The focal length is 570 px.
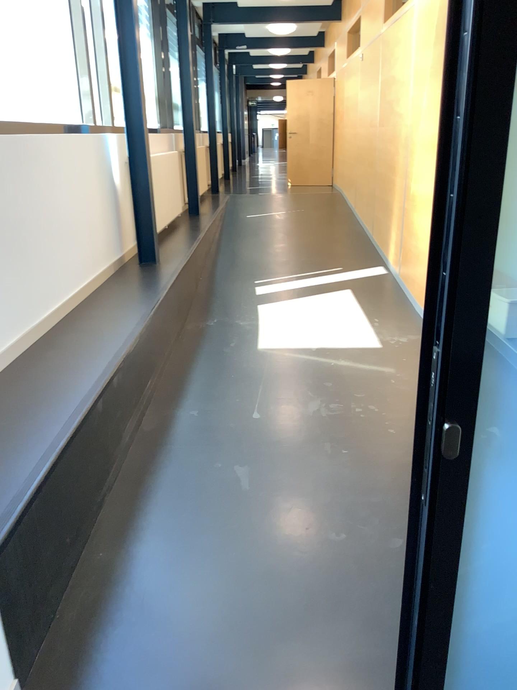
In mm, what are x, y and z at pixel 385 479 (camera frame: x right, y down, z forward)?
(590, 657, 2643)

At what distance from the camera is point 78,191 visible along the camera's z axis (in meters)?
3.77

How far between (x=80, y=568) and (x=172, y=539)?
357 mm

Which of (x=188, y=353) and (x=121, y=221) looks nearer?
(x=188, y=353)

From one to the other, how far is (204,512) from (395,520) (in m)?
0.80

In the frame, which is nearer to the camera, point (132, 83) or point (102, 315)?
point (102, 315)

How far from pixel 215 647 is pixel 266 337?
2843 mm

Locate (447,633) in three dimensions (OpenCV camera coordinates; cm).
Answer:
(40, 62, 120)

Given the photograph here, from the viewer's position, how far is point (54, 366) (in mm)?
2717

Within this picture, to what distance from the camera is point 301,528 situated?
232 cm

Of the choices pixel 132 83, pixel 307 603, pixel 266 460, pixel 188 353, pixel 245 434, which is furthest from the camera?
pixel 132 83

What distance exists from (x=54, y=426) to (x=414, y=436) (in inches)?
59.4

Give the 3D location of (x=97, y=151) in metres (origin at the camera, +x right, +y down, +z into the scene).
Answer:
(-1.19, -1.38, 4.23)

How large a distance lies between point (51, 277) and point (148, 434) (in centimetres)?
107

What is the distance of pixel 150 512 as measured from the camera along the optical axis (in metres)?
2.44

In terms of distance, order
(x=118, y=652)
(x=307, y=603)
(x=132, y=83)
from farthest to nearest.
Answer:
(x=132, y=83) → (x=307, y=603) → (x=118, y=652)

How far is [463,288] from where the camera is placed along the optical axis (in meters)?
0.94

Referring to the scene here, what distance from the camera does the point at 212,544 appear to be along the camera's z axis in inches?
88.3

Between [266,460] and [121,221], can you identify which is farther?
[121,221]

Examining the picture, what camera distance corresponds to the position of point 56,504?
193cm

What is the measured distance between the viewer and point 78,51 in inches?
161

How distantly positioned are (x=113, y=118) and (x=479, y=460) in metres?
4.24

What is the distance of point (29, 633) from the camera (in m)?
1.74
